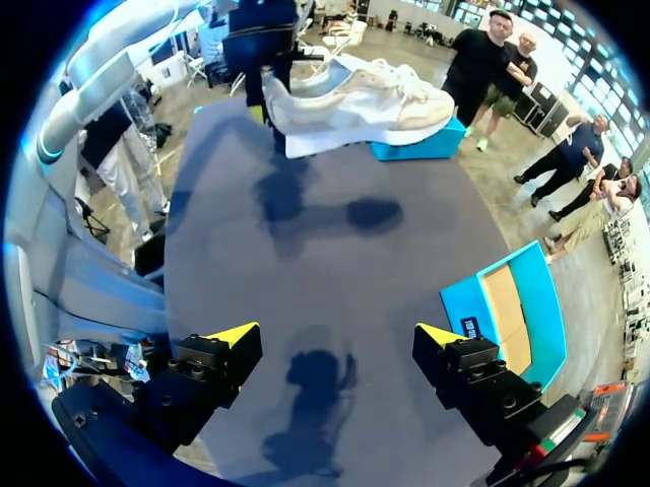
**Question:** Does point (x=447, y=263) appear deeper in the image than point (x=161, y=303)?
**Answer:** no

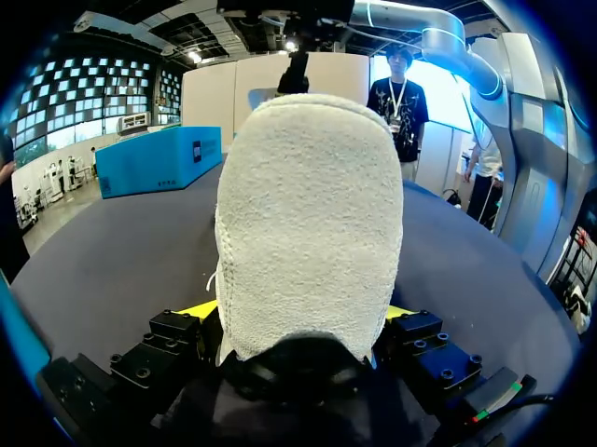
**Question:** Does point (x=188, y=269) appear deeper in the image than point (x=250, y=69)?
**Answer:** no

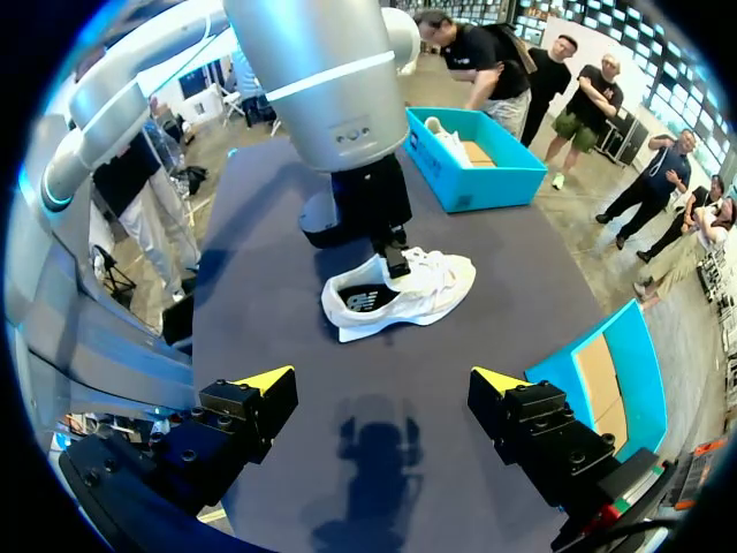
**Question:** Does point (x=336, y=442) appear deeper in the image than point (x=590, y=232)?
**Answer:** no

